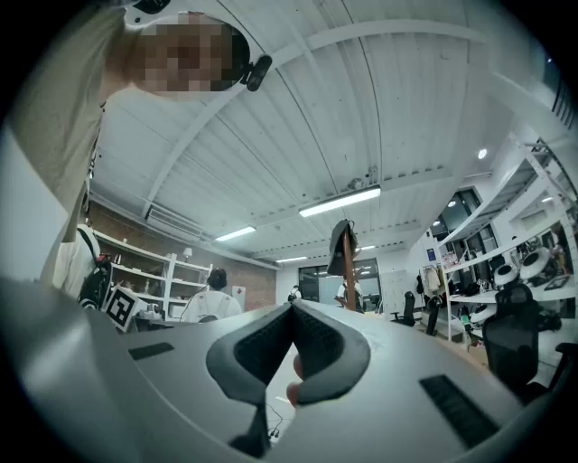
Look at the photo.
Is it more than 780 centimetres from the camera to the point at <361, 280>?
No
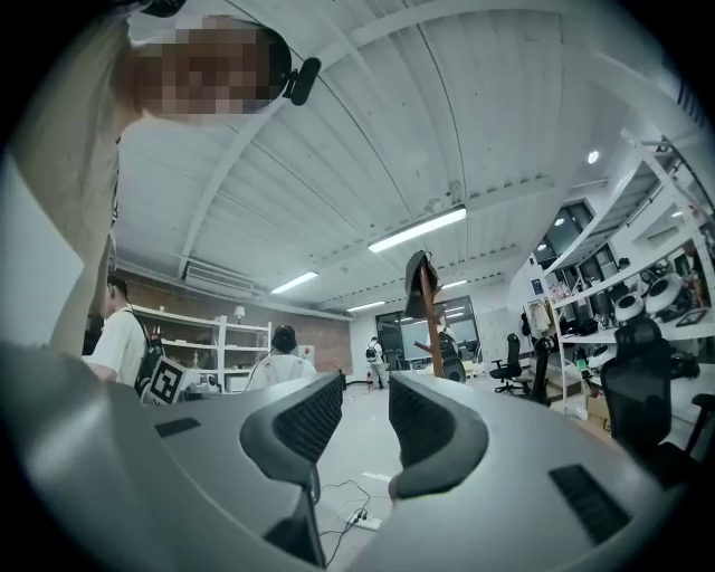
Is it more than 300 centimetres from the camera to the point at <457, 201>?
No
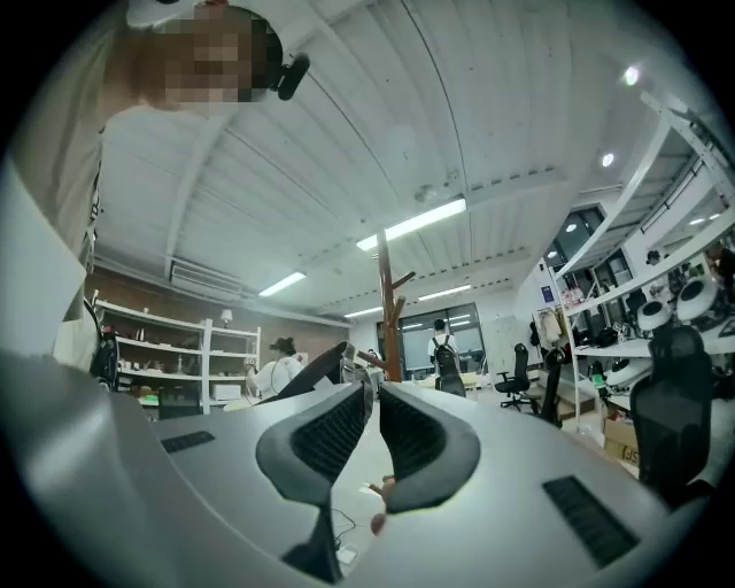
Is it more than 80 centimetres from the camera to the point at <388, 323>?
No
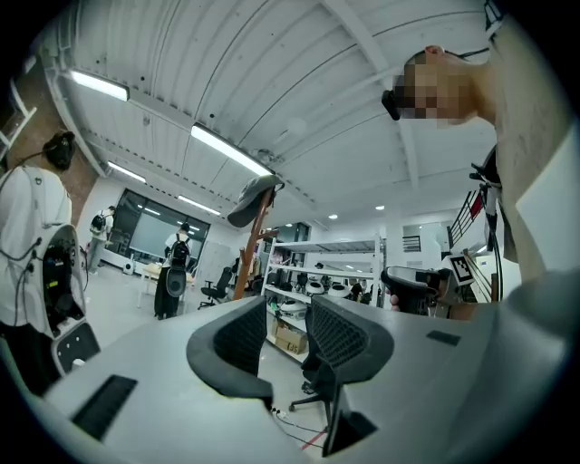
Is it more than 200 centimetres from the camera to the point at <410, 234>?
Yes
